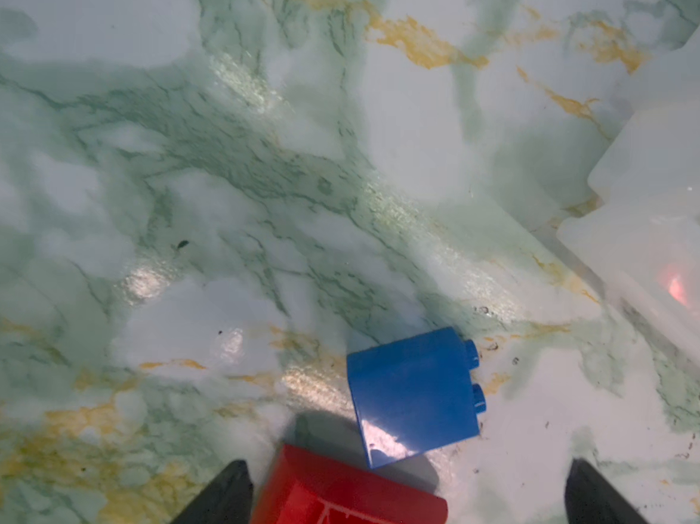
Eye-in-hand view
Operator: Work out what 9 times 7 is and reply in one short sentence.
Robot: Nine times seven is 63.
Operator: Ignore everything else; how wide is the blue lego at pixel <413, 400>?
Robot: 3.9 centimeters
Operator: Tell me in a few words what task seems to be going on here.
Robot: Picking up toy bricks
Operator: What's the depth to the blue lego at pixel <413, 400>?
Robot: 12.8 centimeters
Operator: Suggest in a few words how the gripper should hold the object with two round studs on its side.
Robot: Grip its flat, opposite sides
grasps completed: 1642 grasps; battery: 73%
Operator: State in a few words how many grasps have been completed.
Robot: 1642 grasps
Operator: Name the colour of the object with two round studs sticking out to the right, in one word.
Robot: Blue
